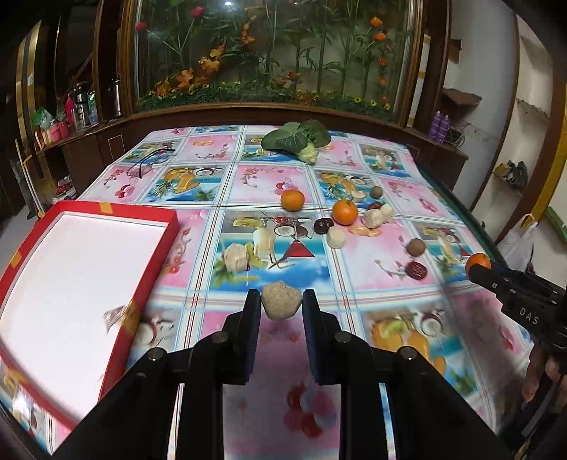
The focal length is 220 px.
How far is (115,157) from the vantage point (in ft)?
3.511

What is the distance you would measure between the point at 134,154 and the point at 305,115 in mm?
988

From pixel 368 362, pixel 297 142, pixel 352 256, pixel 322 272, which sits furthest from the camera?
pixel 297 142

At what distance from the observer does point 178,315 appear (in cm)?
17.5

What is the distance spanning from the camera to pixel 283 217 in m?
0.289

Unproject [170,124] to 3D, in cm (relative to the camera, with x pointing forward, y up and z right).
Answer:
(106.4, 69.0, -66.2)

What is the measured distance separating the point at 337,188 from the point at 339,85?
1.161m

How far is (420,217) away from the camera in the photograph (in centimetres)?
33.0

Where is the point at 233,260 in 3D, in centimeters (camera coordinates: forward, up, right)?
(21.2, -2.2, -4.7)

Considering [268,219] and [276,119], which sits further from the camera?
[276,119]

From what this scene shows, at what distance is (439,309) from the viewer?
196 mm

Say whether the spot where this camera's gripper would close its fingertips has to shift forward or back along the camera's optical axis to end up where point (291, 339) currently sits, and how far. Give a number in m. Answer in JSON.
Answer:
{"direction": "forward", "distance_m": 0.041}

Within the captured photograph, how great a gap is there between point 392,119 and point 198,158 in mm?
1334

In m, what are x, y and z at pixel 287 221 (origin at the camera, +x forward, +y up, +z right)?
(0.283, 0.023, 0.008)

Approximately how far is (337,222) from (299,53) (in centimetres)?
124.3

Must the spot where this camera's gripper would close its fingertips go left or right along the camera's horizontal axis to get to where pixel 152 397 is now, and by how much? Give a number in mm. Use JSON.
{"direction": "left", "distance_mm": 38}

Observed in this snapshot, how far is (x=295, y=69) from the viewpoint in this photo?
1005mm

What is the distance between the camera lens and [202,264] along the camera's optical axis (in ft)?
0.723

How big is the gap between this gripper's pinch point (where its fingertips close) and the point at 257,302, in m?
0.025

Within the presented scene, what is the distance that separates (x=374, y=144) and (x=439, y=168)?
43.45 inches

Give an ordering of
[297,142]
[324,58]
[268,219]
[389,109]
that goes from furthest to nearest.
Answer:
[389,109]
[324,58]
[297,142]
[268,219]

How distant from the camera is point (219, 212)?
11.27 inches

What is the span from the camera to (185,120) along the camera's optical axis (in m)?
1.059

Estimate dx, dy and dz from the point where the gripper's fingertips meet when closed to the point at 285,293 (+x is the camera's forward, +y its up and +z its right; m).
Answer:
(-0.016, 0.005, 0.003)

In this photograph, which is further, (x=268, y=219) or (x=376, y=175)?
(x=376, y=175)

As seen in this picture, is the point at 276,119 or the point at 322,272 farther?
the point at 276,119

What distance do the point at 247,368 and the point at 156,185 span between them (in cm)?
36.0
